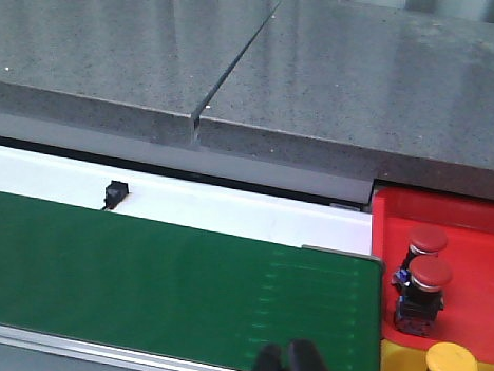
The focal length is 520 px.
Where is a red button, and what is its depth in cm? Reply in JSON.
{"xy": [430, 238], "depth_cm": 49.8}
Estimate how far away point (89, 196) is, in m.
0.627
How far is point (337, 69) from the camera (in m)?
0.777
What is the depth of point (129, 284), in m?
0.424
